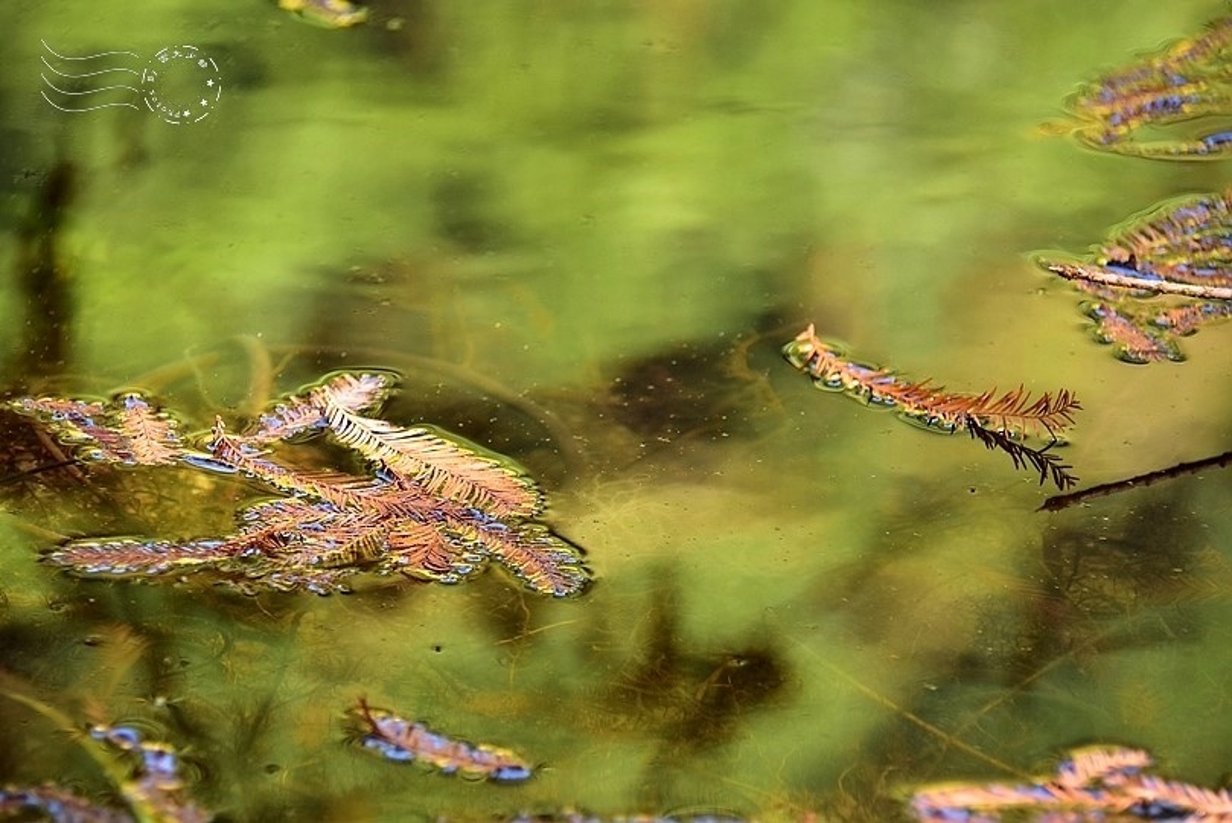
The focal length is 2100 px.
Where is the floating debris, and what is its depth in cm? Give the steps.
Position in the image: (323, 511)
Edges: (12, 406), (579, 552)
Size in pixels = sqrt((579 - 12)^2 + (552 - 406)^2) = 585 px
Physical size: about 17.3 cm
Depth = focal length * physical size / size in pixels = 2100 * 17.3 / 585 = 62.1 cm
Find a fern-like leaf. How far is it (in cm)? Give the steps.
Position in the image: (947, 404)
Edges: (783, 352), (1075, 477)
Size in pixels = sqrt((1075 - 783)^2 + (477 - 352)^2) = 318 px
Physical size: about 9.9 cm
Depth = focal length * physical size / size in pixels = 2100 * 9.9 / 318 = 65.4 cm
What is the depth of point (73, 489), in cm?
63.5
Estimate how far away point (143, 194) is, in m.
0.752
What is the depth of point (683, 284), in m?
0.712
